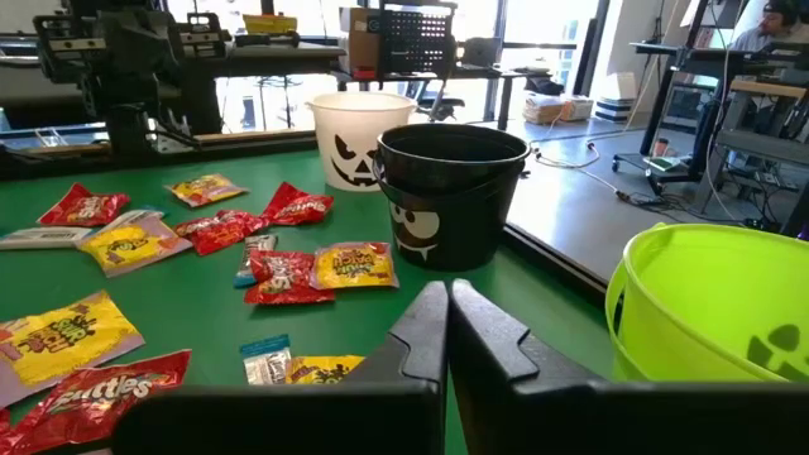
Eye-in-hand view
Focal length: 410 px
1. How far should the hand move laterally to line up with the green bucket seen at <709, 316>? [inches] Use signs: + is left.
-7.1
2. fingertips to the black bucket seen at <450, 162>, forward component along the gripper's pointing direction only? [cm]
24.8
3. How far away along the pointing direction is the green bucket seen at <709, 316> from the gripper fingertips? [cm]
13.0
